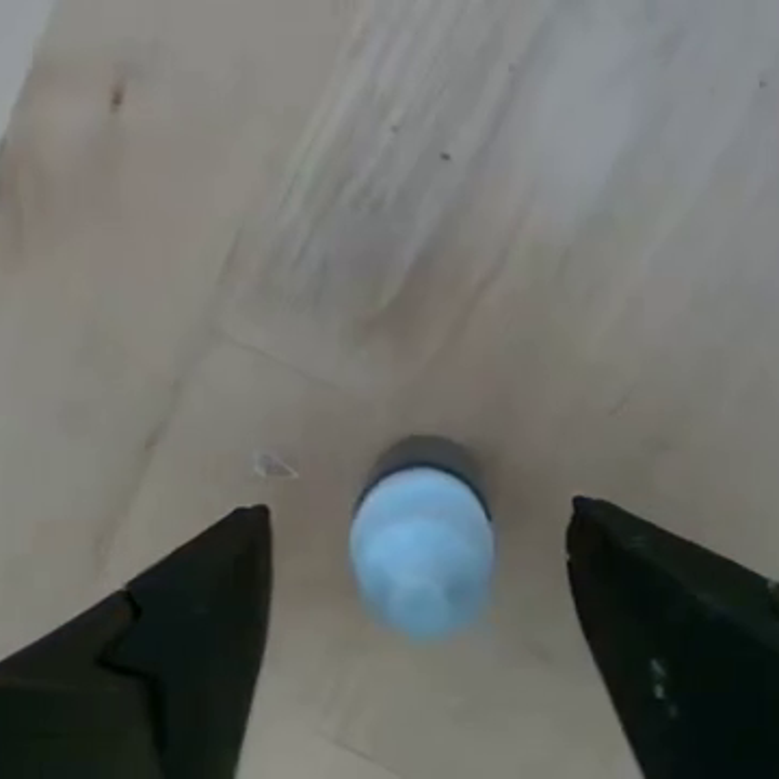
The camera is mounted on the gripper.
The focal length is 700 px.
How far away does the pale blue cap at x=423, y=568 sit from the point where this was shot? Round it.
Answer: About 9 cm
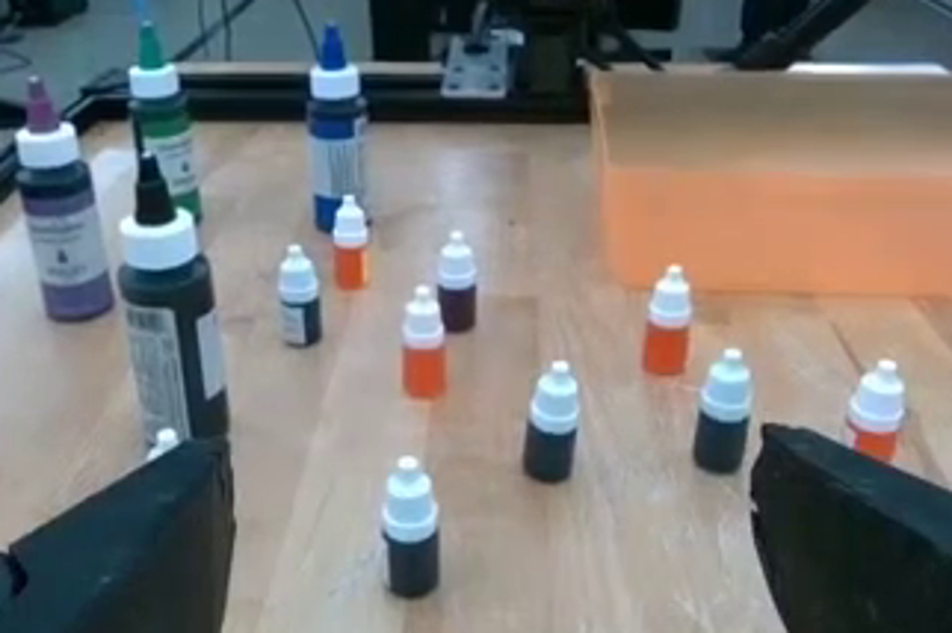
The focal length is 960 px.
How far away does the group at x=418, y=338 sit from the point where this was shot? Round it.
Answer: About 41 cm
